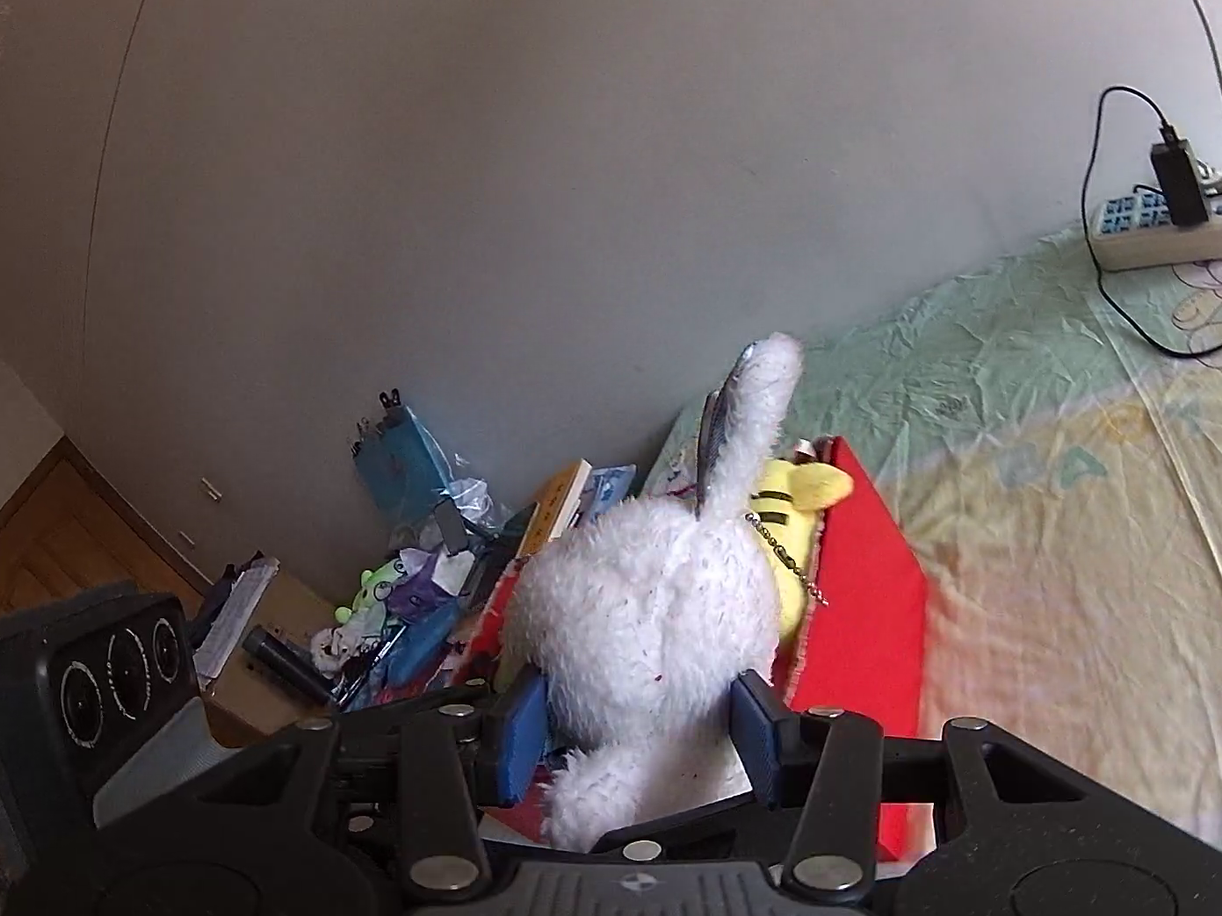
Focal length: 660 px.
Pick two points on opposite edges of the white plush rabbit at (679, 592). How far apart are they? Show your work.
Real size ≈ 5.9 cm
Endpoints: (520, 579), (777, 600)
Size in pixels = √((777 - 520)² + (600 - 579)²) = 258 px
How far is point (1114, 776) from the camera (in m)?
0.227
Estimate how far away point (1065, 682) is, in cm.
28.0
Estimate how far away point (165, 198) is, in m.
0.884
